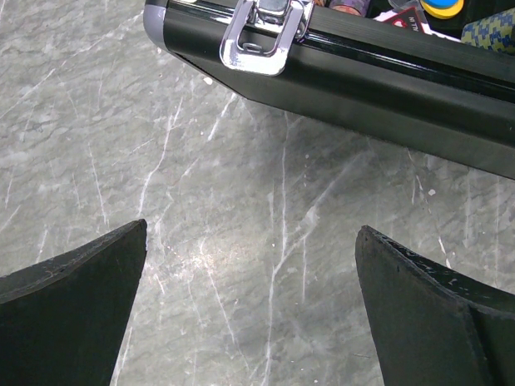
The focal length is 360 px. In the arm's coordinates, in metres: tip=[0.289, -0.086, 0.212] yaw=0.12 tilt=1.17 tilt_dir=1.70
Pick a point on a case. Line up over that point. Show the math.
Case: pixel (511, 116)
Going straight down, the gripper lands at: (262, 266)
Error right in the picture ≈ 0.096 m
Error up in the picture ≈ 0.039 m
Picture right, in the arm's axes = (cos(yaw), sin(yaw)) = (cos(0.12), sin(0.12)) = (0.993, 0.120)
Picture up, in the arm's axes = (-sin(yaw), cos(yaw)) = (-0.120, 0.993)
Move = error right × picture right + error up × picture up = 0.096 × (0.993, 0.120) + 0.039 × (-0.120, 0.993) = (0.091, 0.050) m
Goal = tip + move = (0.289, -0.086) + (0.091, 0.050) = (0.380, -0.036) m
Distance to move = √(0.091² + 0.050²) = 0.104 m
Lined up to begin with (within 0.02 m)? 0.104 ≥ 0.02, so no
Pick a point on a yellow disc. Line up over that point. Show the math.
Yellow disc: pixel (443, 13)
Going straight down, the gripper lands at: (262, 266)
Error right in the picture ≈ 0.190 m
Error up in the picture ≈ 0.264 m
Picture right, in the arm's axes = (cos(yaw), sin(yaw)) = (cos(0.12), sin(0.12)) = (0.993, 0.120)
Picture up, in the arm's axes = (-sin(yaw), cos(yaw)) = (-0.120, 0.993)
Move = error right × picture right + error up × picture up = 0.190 × (0.993, 0.120) + 0.264 × (-0.120, 0.993) = (0.157, 0.285) m
Goal = tip + move = (0.289, -0.086) + (0.157, 0.285) = (0.446, 0.199) m
Distance to move = √(0.157² + 0.285²) = 0.325 m
Lined up to begin with (within 0.02 m)? 0.325 ≥ 0.02, so no
